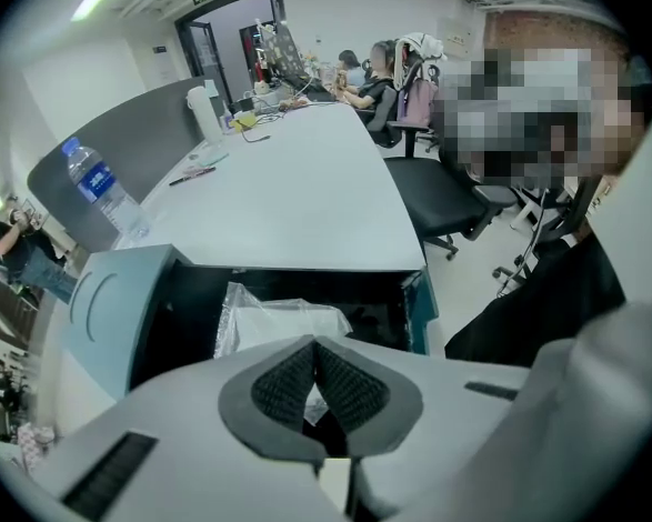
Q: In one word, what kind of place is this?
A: Office
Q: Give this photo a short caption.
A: Gripper over an open desk drawer
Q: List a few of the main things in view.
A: Water bottle, desk, drawer, office chairs, gripper, people
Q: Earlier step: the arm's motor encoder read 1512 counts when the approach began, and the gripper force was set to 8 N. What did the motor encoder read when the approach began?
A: The motor encoder read 1512 counts.
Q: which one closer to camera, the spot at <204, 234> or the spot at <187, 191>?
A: Going with the spot at <204, 234>.
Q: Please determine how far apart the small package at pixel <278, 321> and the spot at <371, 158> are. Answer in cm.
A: 35 cm
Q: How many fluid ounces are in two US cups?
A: 16 fluid ounces
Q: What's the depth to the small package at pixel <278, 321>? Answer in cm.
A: Roughly 14 cm.
